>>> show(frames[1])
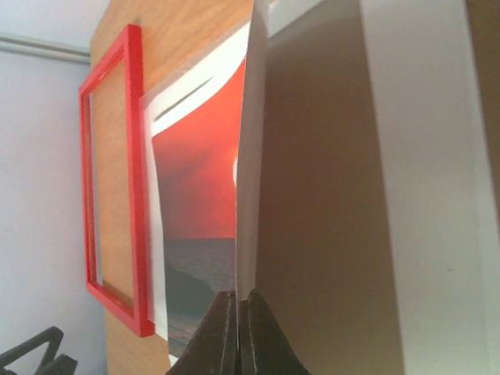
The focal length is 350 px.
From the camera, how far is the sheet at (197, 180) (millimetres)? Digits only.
353
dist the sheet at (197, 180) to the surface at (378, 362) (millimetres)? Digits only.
227
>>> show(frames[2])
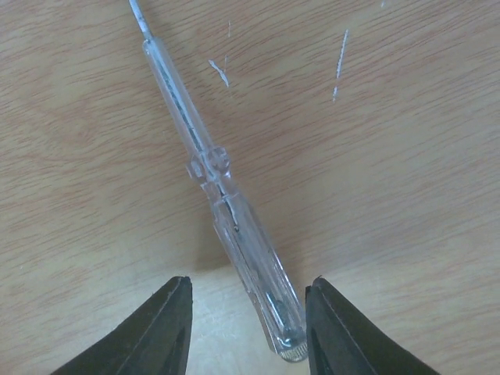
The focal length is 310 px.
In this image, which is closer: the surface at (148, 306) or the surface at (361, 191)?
surface at (148, 306)
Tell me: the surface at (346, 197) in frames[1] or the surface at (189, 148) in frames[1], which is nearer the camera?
surface at (346, 197) in frames[1]
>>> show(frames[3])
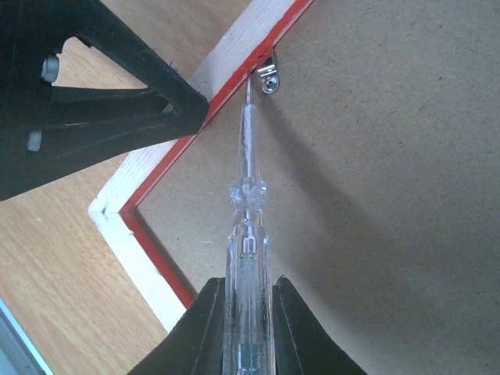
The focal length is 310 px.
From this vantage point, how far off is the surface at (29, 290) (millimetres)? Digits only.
198
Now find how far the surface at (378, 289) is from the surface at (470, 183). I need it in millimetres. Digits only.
51
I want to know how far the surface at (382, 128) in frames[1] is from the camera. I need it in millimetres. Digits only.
190
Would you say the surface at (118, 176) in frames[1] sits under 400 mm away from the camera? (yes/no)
no
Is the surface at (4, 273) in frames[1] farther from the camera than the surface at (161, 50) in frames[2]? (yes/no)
yes
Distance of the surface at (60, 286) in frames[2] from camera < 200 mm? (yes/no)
yes
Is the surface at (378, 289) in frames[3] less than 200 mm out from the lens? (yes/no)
yes
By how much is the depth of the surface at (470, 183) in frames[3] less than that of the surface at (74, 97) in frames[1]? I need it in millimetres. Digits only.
662
